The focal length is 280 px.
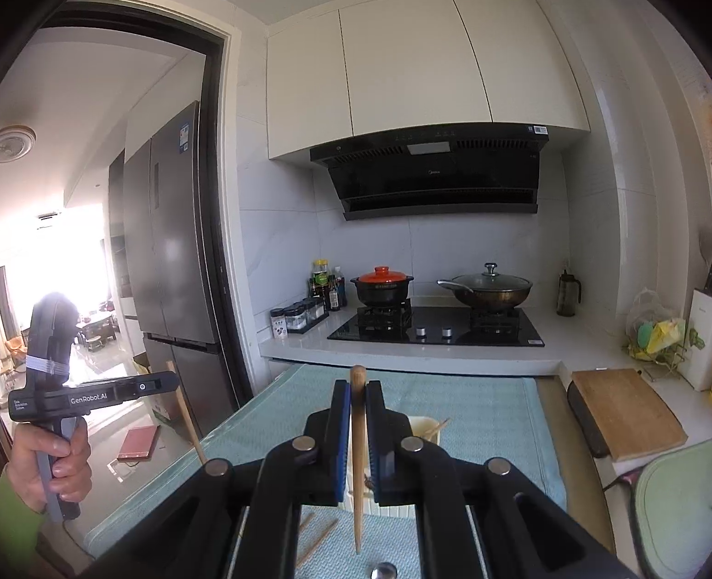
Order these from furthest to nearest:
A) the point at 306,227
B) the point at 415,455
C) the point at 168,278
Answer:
1. the point at 306,227
2. the point at 168,278
3. the point at 415,455

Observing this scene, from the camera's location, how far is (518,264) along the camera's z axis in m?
1.14

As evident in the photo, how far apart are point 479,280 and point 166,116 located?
1.59 meters

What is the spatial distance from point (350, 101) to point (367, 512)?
3.946 feet

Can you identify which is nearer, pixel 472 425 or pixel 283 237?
pixel 472 425

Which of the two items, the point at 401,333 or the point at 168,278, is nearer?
the point at 401,333

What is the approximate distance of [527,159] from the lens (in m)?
0.87

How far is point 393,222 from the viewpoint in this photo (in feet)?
4.35

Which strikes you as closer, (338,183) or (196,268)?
(196,268)

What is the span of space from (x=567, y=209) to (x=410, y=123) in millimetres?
820

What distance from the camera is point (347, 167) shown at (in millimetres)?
1123

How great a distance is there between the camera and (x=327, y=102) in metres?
0.93

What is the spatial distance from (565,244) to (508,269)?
32.3 cm

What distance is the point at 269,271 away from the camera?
3.578 ft

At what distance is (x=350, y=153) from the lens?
0.97 m

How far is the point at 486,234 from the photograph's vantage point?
1.18m

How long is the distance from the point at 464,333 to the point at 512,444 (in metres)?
0.51

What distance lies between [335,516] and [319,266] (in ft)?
3.80

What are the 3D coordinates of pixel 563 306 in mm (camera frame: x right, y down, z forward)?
(908, 52, 991)

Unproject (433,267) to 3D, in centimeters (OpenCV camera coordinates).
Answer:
(36.4, -10.5, 130.2)

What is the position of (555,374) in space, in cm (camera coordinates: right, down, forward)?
(57.7, 23.1, 64.1)

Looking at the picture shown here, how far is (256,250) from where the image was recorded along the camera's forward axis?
1023 millimetres

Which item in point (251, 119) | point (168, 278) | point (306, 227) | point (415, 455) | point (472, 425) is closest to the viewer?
point (415, 455)
